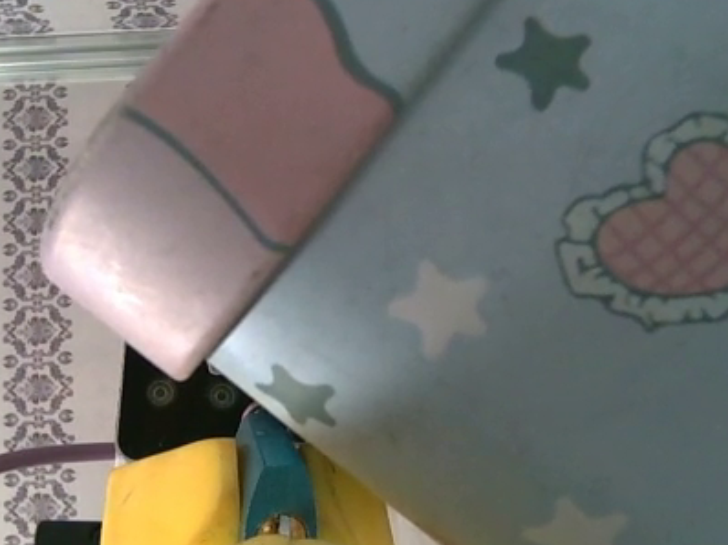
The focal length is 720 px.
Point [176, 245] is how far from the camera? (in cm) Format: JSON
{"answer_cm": 6.7}
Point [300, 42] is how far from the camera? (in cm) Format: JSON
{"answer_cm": 6.5}
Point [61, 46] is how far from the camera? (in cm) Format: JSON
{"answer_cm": 76.4}
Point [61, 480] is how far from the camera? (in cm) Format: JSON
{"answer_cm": 68.2}
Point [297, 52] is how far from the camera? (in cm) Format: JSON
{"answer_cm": 6.5}
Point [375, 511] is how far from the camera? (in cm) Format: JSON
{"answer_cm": 13.4}
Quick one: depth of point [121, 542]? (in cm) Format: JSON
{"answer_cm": 12.1}
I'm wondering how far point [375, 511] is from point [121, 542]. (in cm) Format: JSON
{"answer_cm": 4.7}
